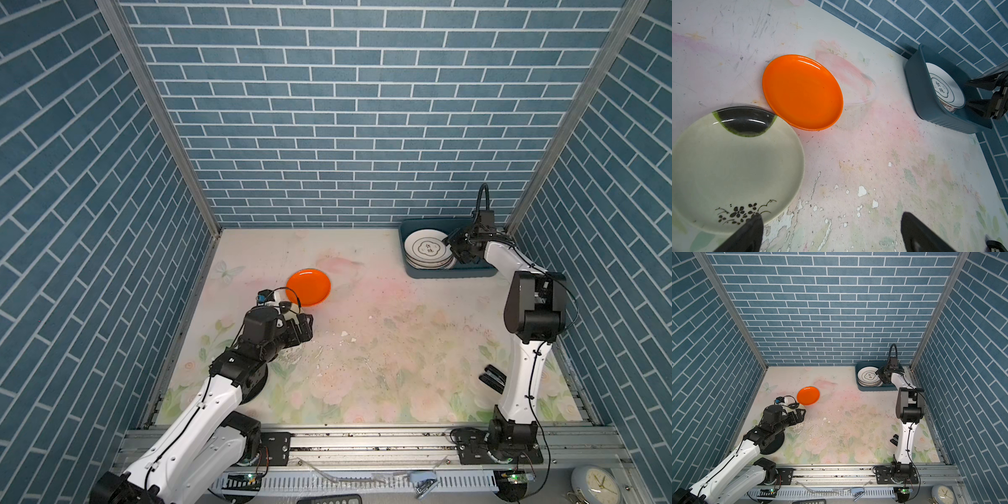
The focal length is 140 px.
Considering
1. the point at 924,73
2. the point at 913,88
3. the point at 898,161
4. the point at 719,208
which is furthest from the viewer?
the point at 913,88

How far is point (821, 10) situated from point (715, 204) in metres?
0.476

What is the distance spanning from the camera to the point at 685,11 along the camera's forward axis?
230 mm

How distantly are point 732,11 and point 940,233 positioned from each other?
611mm

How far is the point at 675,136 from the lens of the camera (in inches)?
6.33

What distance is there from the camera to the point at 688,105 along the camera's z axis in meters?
0.180

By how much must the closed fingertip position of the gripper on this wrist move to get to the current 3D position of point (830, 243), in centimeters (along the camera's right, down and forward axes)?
(-0.8, 10.5, 10.8)

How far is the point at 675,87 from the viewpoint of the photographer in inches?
7.12

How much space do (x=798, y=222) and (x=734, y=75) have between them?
237 millimetres

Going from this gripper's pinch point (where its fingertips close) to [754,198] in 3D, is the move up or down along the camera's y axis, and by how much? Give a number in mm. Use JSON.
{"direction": "down", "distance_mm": 31}

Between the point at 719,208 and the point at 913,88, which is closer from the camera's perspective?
the point at 719,208

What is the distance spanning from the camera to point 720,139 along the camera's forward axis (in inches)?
7.11

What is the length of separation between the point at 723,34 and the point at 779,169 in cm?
24.2

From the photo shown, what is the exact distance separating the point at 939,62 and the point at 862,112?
425 mm

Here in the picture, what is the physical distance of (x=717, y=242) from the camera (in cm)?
14.1

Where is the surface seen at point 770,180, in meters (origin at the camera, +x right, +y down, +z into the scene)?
(-0.100, 0.073, 0.191)

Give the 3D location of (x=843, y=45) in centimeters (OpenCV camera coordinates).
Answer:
(0.8, -20.3, 40.6)

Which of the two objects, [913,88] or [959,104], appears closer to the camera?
[913,88]

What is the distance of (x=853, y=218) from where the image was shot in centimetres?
23.1

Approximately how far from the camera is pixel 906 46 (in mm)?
567

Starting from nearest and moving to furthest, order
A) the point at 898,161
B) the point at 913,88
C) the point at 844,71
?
1. the point at 898,161
2. the point at 844,71
3. the point at 913,88

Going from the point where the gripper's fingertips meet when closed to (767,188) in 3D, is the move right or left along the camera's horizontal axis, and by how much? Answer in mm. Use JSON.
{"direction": "left", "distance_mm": 95}

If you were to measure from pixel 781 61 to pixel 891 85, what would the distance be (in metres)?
0.323

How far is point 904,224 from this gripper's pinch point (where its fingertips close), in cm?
4.7

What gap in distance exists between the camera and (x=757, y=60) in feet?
0.847

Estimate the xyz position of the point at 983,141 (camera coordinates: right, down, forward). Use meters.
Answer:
(0.639, 0.065, 0.666)

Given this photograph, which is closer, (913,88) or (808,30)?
(808,30)
